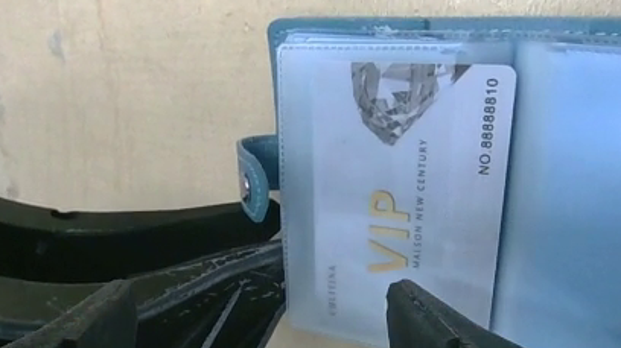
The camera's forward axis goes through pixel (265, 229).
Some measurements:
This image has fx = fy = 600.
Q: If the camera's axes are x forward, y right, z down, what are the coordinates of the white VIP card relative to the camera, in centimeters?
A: (16.4, 4.0, -2.0)
